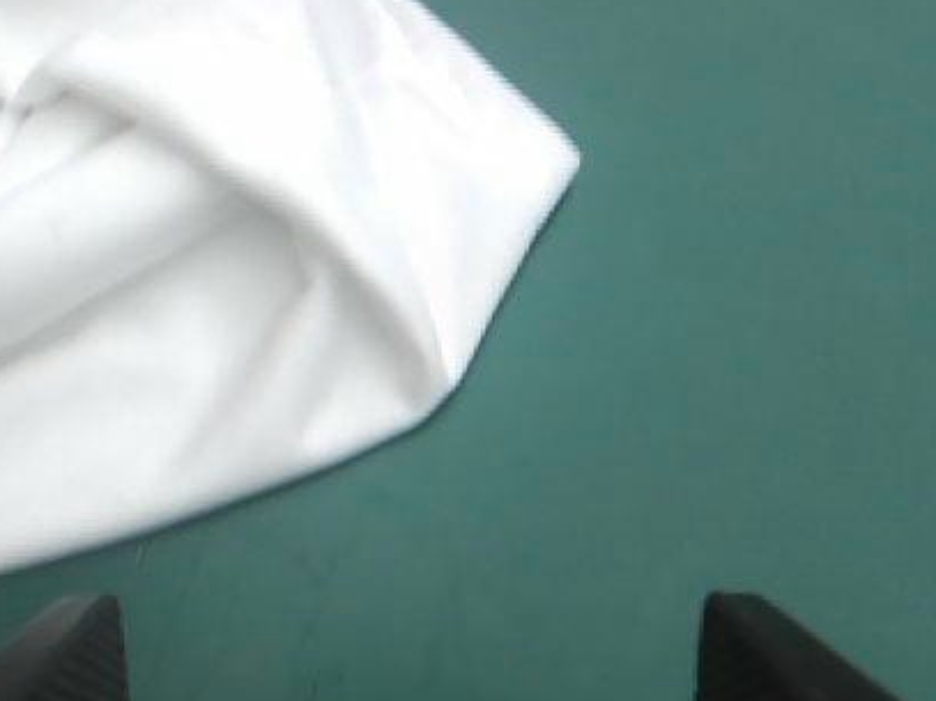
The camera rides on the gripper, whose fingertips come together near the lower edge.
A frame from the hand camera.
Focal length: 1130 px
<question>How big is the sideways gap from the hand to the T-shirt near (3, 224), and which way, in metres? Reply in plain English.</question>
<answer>0.090m left, more or less.</answer>
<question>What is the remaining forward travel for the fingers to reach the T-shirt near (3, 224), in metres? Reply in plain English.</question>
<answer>About 0.151m, forward only.</answer>
